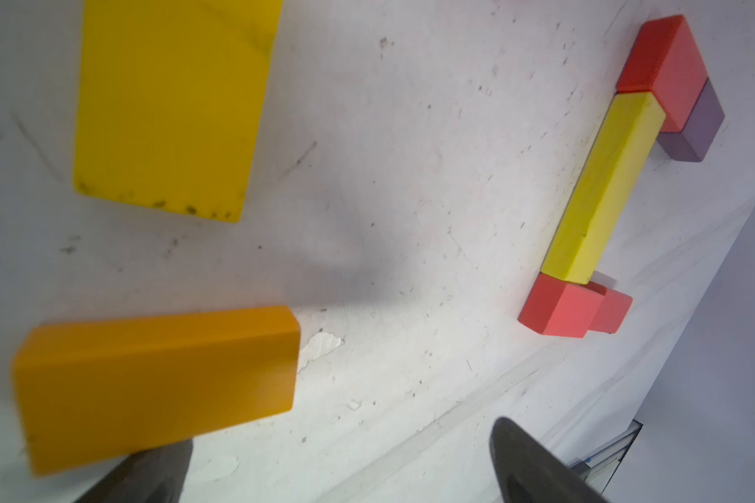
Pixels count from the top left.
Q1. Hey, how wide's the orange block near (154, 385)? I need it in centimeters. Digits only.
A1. 3.1

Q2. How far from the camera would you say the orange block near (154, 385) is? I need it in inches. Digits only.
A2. 2.8

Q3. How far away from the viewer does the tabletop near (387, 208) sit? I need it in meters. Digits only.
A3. 0.106

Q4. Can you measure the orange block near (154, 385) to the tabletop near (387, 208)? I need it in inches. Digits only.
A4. 3.3

